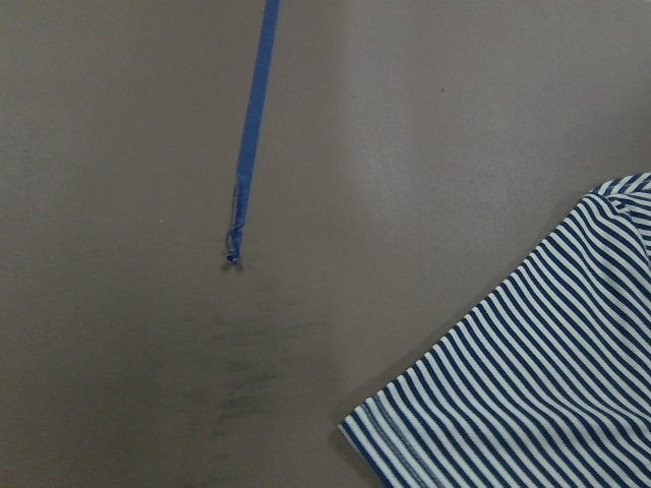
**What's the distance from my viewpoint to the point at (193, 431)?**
Estimated at 22.0 centimeters.

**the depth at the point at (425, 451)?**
I'd say 22.1 centimeters.

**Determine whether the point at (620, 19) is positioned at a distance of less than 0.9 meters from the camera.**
yes

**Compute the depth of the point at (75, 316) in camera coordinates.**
Around 23.8 centimeters.

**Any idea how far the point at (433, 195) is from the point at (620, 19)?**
~22.7 centimeters

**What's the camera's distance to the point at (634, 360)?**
It's roughly 24.7 centimeters from the lens.

